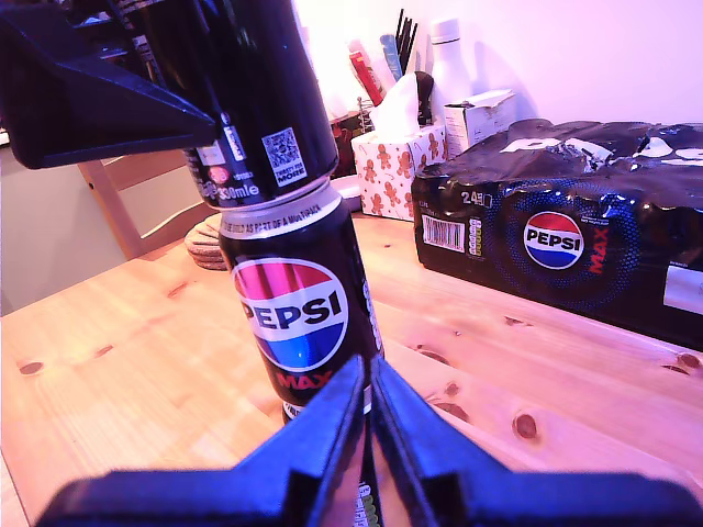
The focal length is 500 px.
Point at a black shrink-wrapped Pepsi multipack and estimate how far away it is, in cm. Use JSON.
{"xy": [575, 216], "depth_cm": 44.5}
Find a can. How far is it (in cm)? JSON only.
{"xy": [291, 251], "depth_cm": 21.5}
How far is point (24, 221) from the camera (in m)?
1.70
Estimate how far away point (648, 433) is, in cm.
34.6
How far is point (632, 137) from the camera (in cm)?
55.3
